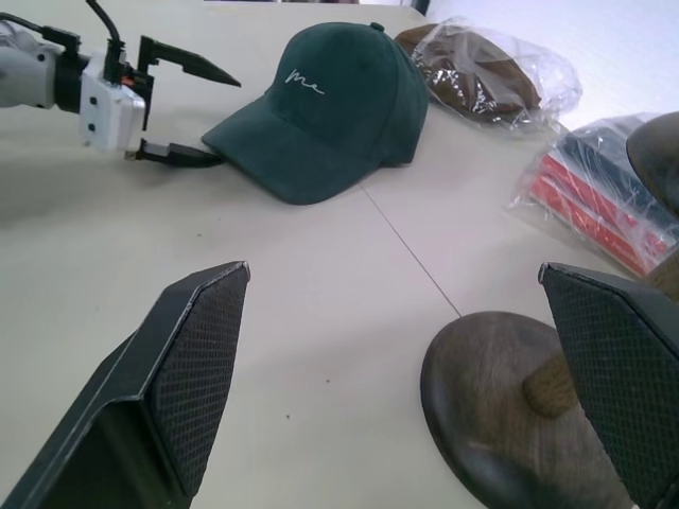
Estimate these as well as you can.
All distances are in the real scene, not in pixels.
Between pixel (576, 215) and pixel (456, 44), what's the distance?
~30.1 centimeters

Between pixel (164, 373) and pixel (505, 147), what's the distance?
~60.8 centimeters

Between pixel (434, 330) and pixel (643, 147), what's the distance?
~20.2 centimeters

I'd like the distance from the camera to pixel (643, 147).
~17.3 centimeters

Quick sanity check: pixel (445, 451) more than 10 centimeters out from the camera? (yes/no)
yes

